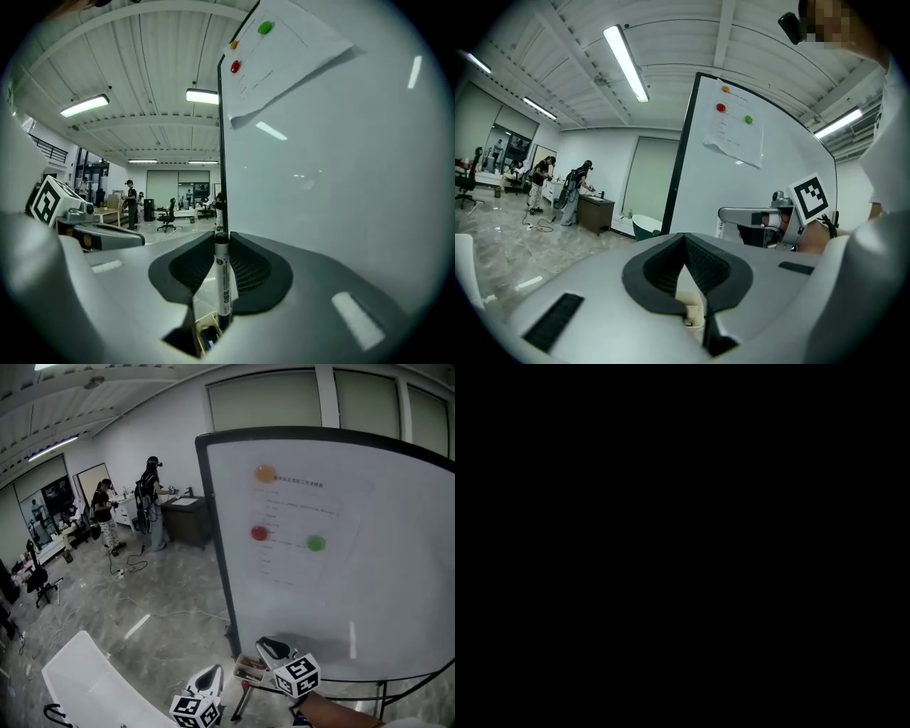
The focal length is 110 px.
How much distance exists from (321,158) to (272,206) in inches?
2.58

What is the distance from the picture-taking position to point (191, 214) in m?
4.488

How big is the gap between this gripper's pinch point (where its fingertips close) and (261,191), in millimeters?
64

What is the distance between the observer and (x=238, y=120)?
16.6 cm

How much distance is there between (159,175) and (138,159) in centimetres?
97.9

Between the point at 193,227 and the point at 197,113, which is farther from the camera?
the point at 193,227

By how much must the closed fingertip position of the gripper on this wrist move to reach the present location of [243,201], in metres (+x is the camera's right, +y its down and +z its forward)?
(0.032, -0.021, 0.052)

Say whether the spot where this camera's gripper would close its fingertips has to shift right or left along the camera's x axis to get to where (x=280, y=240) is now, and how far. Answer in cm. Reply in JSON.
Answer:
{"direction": "right", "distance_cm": 6.2}

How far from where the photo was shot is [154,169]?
3823 millimetres

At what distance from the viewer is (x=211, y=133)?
9.043 ft

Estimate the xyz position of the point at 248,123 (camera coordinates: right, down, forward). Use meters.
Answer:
(0.032, -0.082, 0.142)

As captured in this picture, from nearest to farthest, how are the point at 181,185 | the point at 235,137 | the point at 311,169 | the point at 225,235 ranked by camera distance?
1. the point at 311,169
2. the point at 225,235
3. the point at 235,137
4. the point at 181,185

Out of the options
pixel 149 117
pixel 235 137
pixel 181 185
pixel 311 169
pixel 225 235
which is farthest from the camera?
pixel 181 185

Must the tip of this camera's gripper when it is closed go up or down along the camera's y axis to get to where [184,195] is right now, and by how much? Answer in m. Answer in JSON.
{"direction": "down", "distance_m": 0.588}

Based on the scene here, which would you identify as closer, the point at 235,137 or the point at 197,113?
the point at 235,137

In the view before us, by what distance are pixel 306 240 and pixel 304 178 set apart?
0.051 m

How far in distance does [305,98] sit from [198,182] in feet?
14.726

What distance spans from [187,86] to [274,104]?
6.358 feet

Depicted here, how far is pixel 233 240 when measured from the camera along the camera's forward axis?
0.313 feet

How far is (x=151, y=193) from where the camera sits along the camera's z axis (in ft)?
12.658

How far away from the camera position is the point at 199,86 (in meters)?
1.318

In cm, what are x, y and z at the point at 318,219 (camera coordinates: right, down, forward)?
(6.9, 2.9, 6.2)

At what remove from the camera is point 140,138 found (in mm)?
2489

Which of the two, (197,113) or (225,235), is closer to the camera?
(225,235)

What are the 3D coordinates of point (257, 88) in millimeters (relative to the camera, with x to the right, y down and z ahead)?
(43, -127, 117)

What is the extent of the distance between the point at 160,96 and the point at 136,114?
2.490 feet

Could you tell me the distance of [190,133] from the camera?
2.682m
